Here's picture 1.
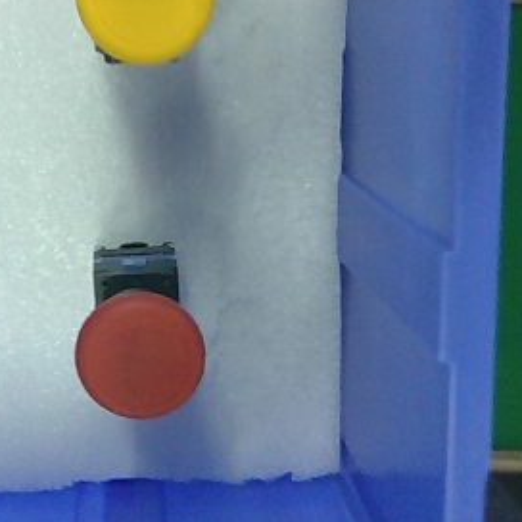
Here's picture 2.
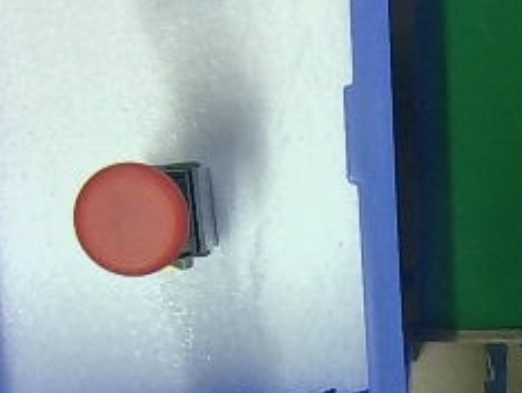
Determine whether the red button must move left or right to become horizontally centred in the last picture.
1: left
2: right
2
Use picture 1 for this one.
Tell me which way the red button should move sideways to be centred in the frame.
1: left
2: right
2
